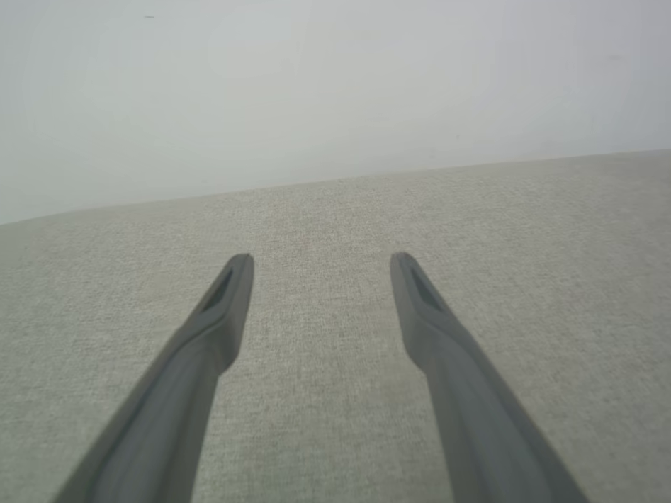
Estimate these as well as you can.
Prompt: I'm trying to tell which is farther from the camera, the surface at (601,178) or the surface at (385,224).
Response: surface at (601,178)

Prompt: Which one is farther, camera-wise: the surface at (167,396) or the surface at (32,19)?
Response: surface at (32,19)

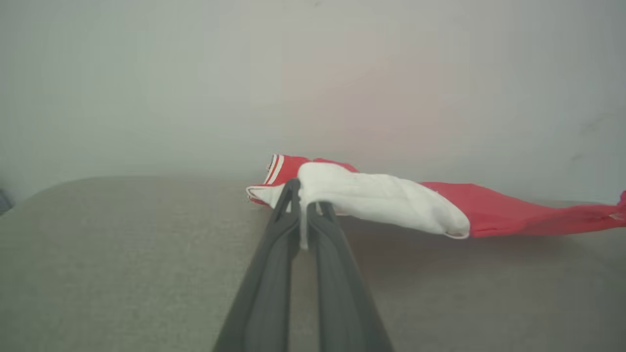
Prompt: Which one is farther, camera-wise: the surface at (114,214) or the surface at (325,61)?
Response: surface at (325,61)

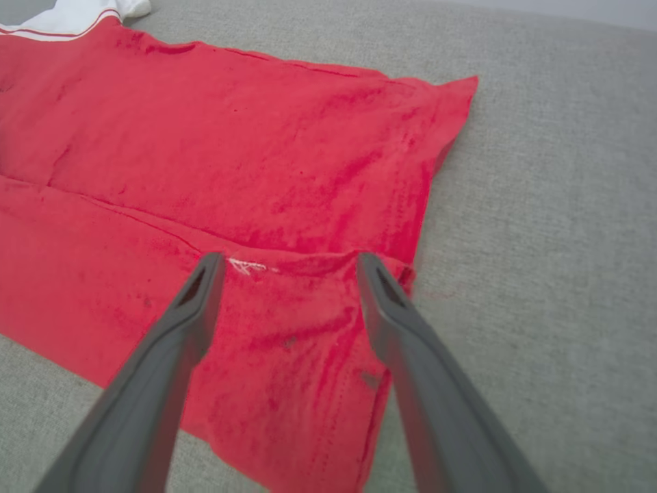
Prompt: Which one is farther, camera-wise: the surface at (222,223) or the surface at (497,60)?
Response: surface at (497,60)

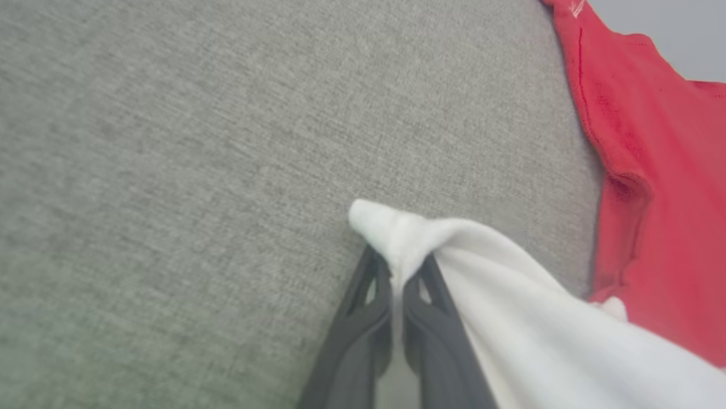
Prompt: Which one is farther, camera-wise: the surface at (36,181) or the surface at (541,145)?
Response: surface at (541,145)

